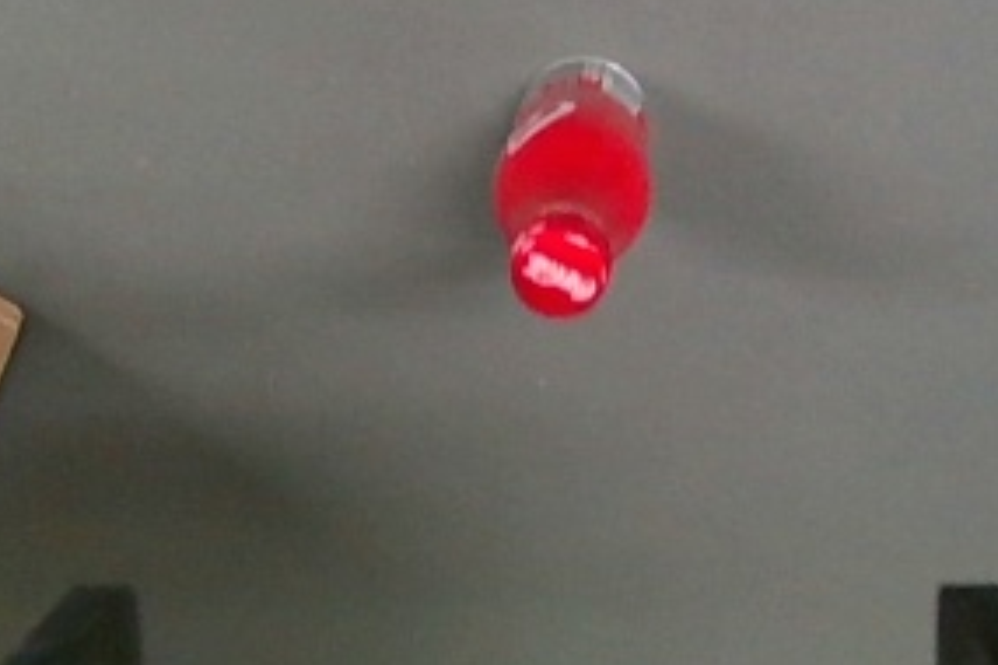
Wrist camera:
Query: Tell me how wide the red cap is.
Result: 0.028 meters.
